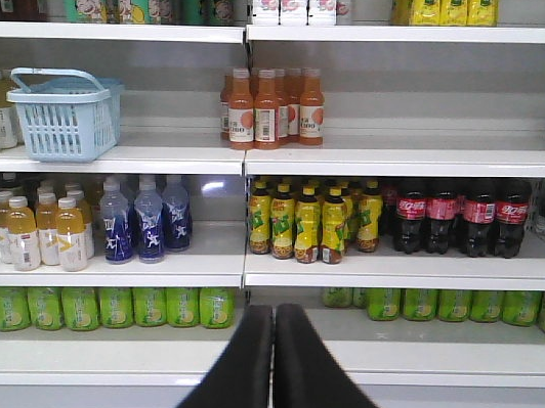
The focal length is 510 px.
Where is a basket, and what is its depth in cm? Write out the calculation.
Position in the image: (63, 114)
Endpoints: (17, 113), (120, 118)
Size in the image = √((120 − 17)² + (118 − 113)²) = 103 px
True size ≈ 21.9 cm
Distance = focal length × true size / size in the image = 510 × 21.9 / 103 = 108.4 cm
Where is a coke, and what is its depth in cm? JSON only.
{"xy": [442, 215], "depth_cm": 122.3}
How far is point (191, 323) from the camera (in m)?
1.324
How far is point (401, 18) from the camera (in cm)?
110.0
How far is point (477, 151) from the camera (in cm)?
117.3
